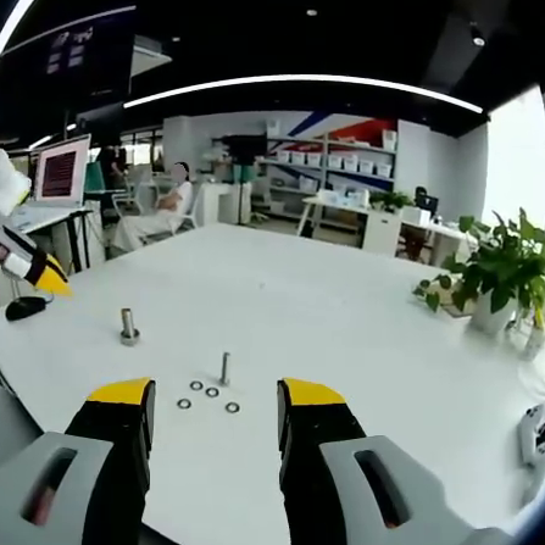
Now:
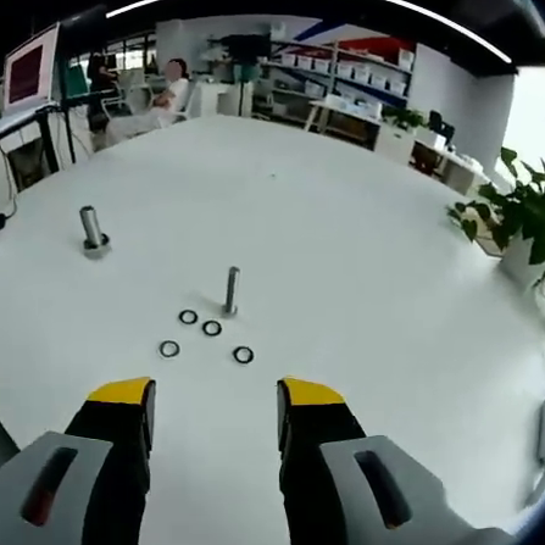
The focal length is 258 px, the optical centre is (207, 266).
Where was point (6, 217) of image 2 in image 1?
[46, 302]
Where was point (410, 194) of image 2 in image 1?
[381, 282]
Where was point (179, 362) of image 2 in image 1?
[190, 414]
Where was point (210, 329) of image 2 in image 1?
[211, 393]
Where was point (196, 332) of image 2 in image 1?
[202, 394]
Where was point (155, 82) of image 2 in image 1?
[162, 180]
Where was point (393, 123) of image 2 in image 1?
[380, 209]
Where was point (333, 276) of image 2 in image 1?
[300, 358]
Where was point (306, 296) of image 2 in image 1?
[278, 372]
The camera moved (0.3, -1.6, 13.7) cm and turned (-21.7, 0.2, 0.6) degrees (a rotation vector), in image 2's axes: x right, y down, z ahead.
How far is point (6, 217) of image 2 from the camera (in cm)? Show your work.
In image 1: (46, 302)
Lens distortion: too large to triangulate
Estimated depth: about 38.6 cm
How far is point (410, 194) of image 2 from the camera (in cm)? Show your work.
In image 1: (381, 282)
Lens distortion: too large to triangulate
Estimated depth: about 51.1 cm
